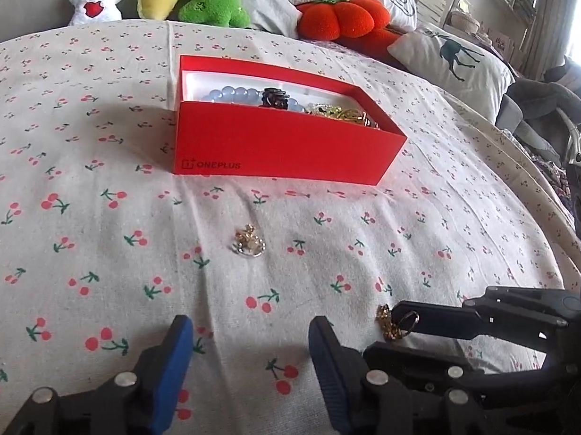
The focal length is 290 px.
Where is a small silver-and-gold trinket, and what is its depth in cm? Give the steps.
Location: (247, 240)
Edges: (238, 229), (255, 257)
Size in the image = √((255 - 238)² + (257 - 229)²) = 33 px
True size ≈ 1.9 cm
Distance from the camera = focal length · true size / size in the image = 290 · 1.9 / 33 = 16.7 cm
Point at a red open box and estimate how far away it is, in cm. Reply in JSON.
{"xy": [285, 148], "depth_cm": 19.1}
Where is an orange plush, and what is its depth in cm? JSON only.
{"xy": [336, 16], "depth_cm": 60.7}
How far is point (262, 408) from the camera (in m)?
0.103
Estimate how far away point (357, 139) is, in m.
0.193
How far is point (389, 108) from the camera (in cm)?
41.0
